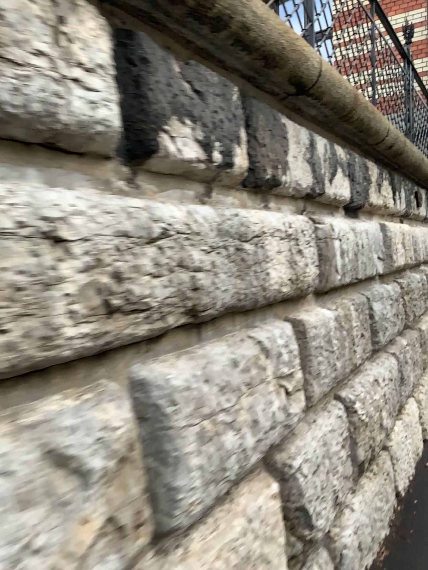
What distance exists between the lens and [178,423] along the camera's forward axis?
1135mm

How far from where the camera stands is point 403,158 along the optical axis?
135 inches

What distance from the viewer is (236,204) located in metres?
1.65

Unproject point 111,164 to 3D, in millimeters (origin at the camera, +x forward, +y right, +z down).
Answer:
(1145, -244, -274)

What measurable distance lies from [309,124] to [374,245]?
2.91 feet

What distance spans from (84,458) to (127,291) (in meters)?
0.35

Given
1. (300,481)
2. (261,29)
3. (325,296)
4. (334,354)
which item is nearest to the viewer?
(261,29)

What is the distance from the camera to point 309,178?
2.16 meters

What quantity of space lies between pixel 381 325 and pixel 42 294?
2541mm

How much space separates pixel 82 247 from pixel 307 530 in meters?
1.41

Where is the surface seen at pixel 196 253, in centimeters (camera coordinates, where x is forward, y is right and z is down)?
(127, -5, -7)

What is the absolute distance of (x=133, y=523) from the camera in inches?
37.6

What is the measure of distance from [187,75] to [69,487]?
3.61 ft

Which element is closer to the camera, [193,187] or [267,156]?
[193,187]

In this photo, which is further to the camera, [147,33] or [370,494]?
[370,494]

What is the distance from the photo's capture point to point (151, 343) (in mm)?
1238

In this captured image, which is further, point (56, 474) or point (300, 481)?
point (300, 481)

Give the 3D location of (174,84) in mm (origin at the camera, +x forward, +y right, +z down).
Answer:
(1297, -107, -529)

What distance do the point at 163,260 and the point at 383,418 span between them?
214cm

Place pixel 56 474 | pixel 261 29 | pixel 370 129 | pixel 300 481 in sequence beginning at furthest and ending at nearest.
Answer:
pixel 370 129 > pixel 300 481 > pixel 261 29 > pixel 56 474

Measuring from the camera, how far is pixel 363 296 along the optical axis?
106 inches

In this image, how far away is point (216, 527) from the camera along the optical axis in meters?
1.26

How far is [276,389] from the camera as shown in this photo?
1600mm
